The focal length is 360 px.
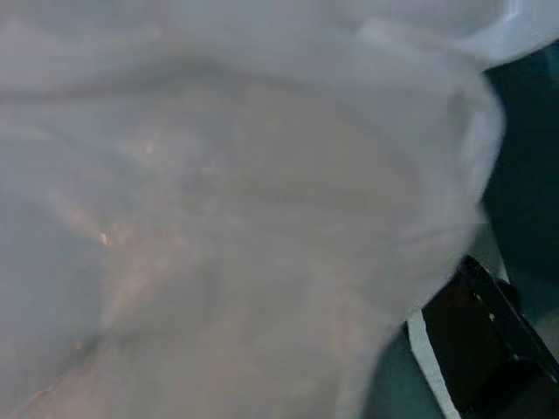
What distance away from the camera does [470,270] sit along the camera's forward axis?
0.08 m

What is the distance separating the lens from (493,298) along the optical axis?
7.4 cm

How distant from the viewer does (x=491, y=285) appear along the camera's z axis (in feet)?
0.25
